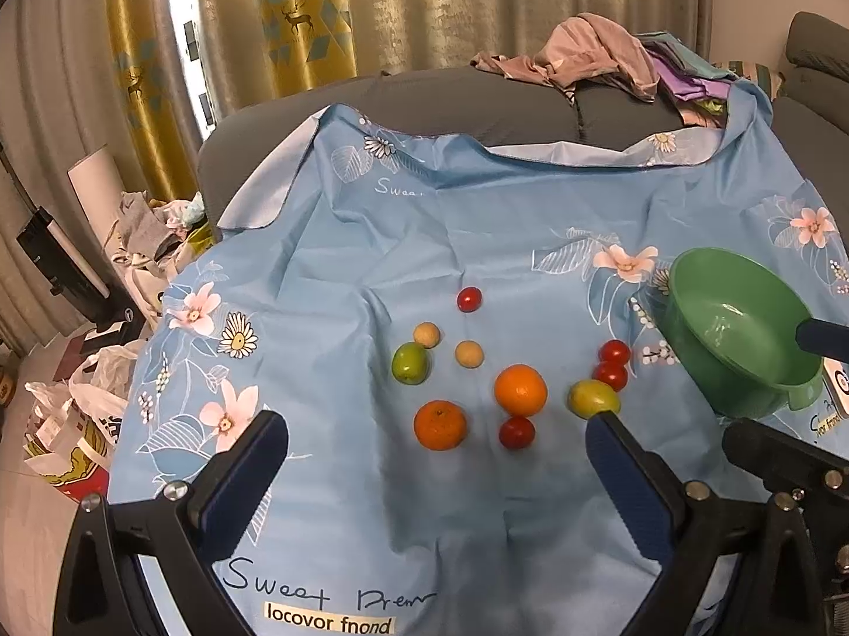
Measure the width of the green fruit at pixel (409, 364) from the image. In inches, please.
About 1.3 in.
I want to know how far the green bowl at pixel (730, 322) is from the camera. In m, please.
About 0.334 m.
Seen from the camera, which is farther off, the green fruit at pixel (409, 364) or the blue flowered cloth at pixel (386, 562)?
The green fruit.
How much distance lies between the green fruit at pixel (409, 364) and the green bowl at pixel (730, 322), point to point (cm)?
About 38.6 cm.
